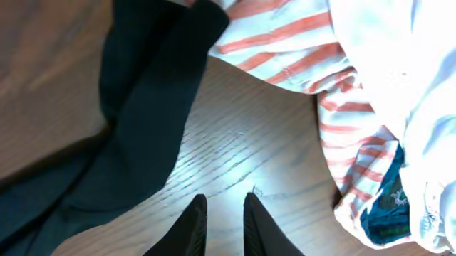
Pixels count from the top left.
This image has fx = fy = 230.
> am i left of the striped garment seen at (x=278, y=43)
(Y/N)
Y.
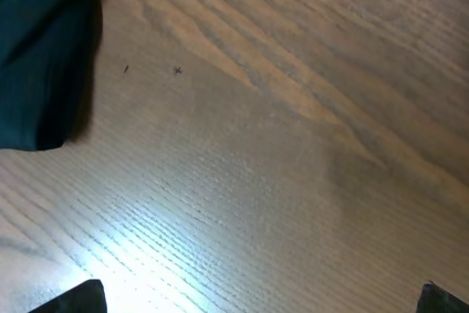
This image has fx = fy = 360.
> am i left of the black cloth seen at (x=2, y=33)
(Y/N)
N.
